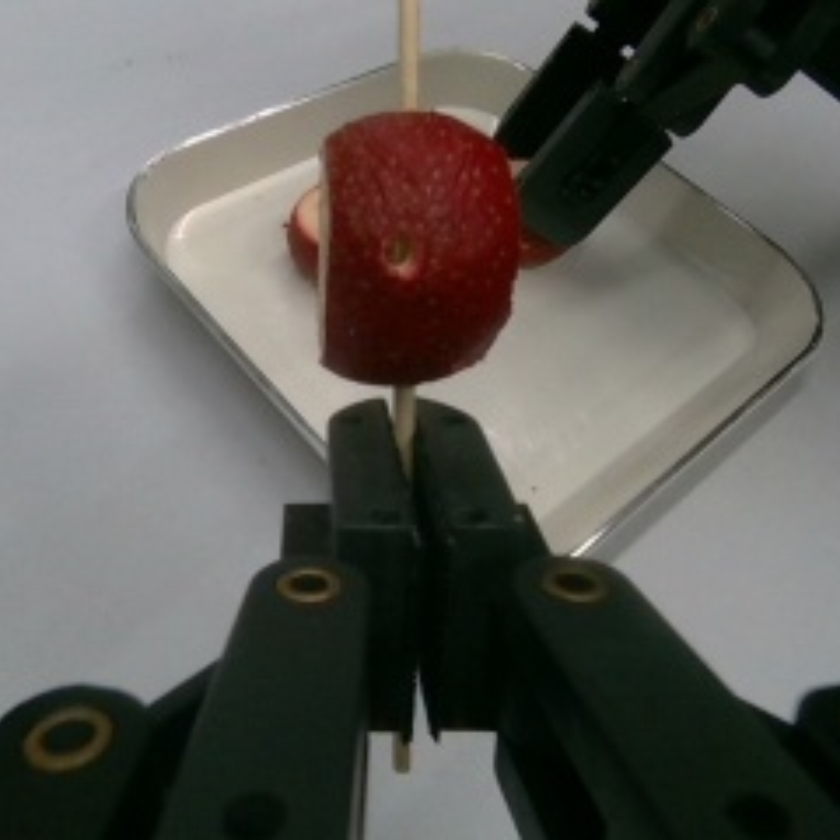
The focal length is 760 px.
open gripper how much for the strawberry located at (418,260), in millimetres? Leave out the unit.

22

between the shallow white tray and the strawberry located at (418,260) which is further from camera

shallow white tray

need distance the shallow white tray located at (659,330) to the strawberry located at (418,260)
Measure in millimetres. Leave out the unit.

160

